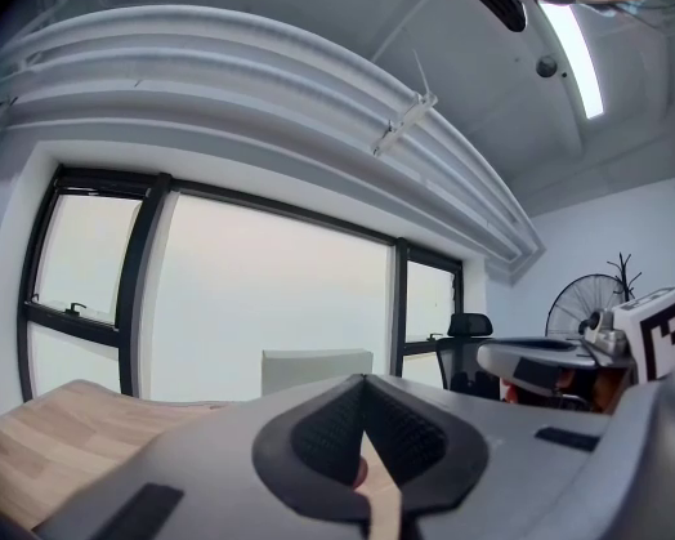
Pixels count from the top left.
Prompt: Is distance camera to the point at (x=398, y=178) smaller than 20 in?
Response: No

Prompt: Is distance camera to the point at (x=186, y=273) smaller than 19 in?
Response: No

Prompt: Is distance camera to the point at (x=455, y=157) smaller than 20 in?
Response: No

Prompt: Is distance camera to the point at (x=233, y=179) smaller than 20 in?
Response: No

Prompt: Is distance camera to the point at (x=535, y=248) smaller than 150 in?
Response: Yes

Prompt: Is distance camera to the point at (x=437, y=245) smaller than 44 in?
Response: No

